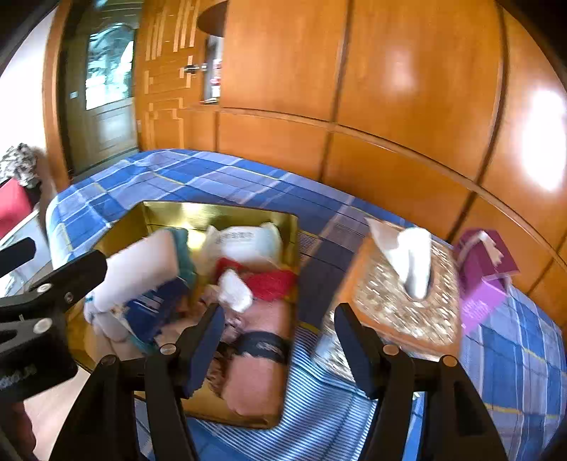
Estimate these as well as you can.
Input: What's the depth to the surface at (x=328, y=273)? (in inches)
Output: The surface at (x=328, y=273) sits about 11.9 in away.
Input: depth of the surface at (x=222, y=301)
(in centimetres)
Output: Depth: 19.6 cm.
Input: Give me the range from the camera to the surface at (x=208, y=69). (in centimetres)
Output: The surface at (x=208, y=69) sits about 93.5 cm away.
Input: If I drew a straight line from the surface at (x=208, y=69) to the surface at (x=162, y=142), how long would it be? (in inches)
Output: About 27.2 in, straight-line.
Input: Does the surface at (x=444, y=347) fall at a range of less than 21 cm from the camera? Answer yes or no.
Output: yes
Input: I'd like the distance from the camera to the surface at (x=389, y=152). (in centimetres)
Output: The depth is 42.5 cm.
